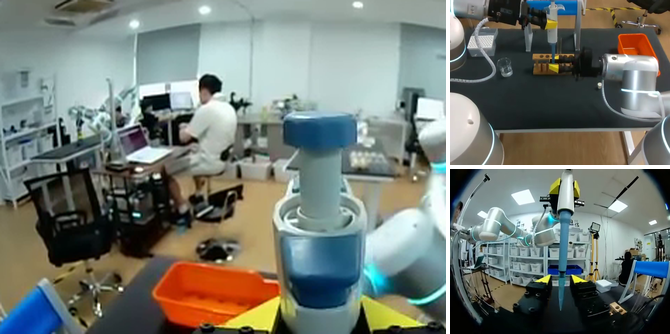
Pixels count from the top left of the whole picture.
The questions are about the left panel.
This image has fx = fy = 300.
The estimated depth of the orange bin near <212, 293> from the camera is 73.8 centimeters.
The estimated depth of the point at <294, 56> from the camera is 490.0 centimeters.
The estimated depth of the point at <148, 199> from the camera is 293.6 centimeters.
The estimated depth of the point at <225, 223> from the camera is 288.2 centimeters.
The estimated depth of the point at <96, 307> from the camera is 166.9 centimeters.
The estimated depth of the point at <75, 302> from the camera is 175.3 centimeters.
